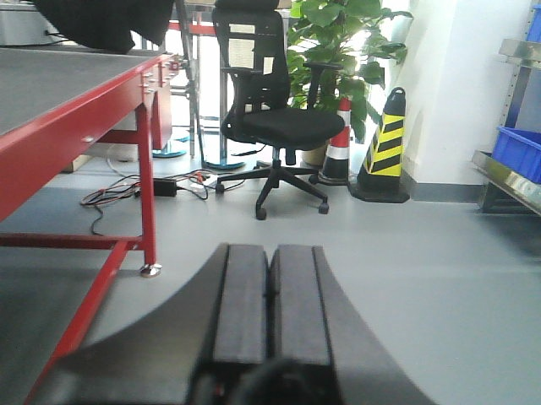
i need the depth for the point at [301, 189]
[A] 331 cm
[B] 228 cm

B

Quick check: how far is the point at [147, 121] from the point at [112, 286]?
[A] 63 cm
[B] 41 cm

A

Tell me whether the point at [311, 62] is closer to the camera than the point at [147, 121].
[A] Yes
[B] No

B

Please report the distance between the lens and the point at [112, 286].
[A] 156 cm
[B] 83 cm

A

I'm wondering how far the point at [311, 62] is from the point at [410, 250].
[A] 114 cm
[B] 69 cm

A

